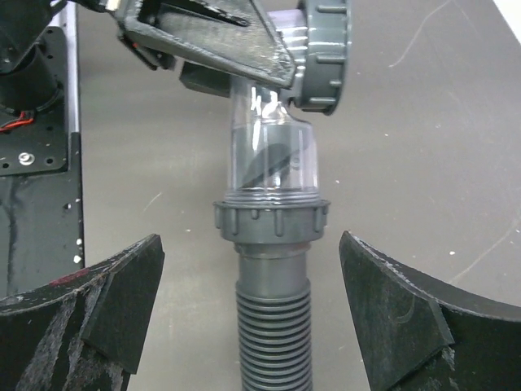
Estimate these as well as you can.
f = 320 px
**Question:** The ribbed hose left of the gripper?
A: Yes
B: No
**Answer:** B: No

